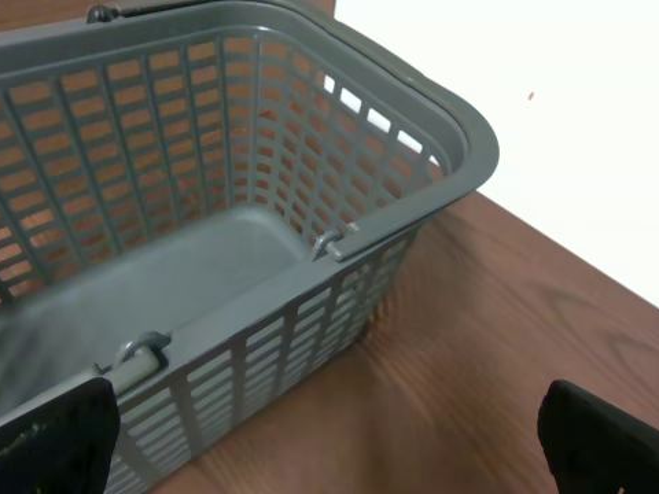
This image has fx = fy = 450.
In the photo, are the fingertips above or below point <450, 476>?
above

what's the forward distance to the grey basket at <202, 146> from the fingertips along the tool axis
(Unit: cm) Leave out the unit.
40.6

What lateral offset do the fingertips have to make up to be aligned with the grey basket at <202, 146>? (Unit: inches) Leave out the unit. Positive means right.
-5.2

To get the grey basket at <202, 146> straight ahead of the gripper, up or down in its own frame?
down

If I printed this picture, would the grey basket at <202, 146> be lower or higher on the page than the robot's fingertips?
higher

